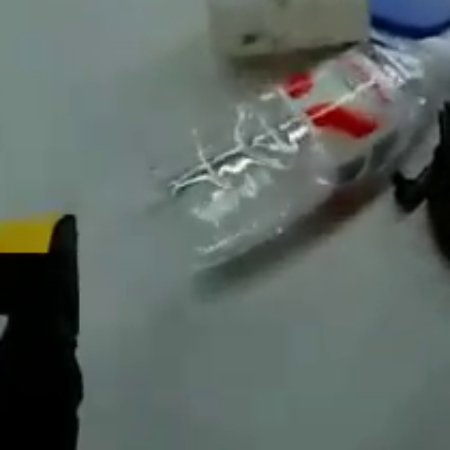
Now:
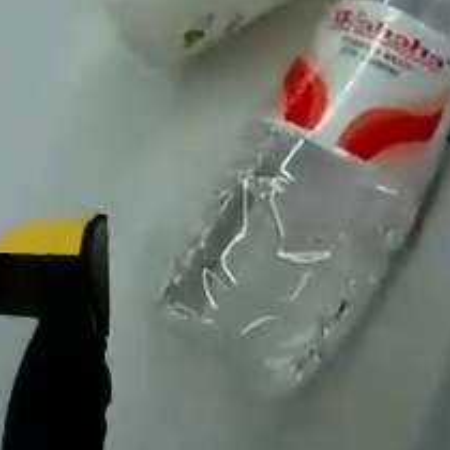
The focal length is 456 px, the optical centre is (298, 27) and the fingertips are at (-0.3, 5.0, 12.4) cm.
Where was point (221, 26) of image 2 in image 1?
[268, 42]
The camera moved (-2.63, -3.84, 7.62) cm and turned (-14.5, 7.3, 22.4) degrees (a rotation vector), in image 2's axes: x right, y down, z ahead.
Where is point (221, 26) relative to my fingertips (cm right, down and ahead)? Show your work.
Same point in image 1: (268, 42)
Lens distortion: small
Without the rotation = (268, 42) rotated by (14.5, -7.3, -22.4) degrees = (194, -50)
Parallax in y = -50 − 26 = -76 px
Pixels from centre = -50 − 27 = -77 px
Depth = (focal length × move down − pixels from centre × move ahead) / parallax = (456 × (-3.84) − (-77) × 7.62) / (-76) = (-1751.04 − (-586.74)) / (-76) = -1164.3 / (-76) = 15.3 cm
Right of the camera = (x − centre x) × depth / focal length = (221 − 298) × 15.3 / 456 = -2.6 cm
Down from the camera = (y − centre y) × depth / focal length = (26 − 27) × 15.3 / 456 = 0.0 cm
Offset = (right, down, depth) − fingertips = (-2.6, 0.0, 15.3) − (-0.3, 5.0, 12.4) = (-2.3, -5.0, 2.9) cm
Between the fingers? no
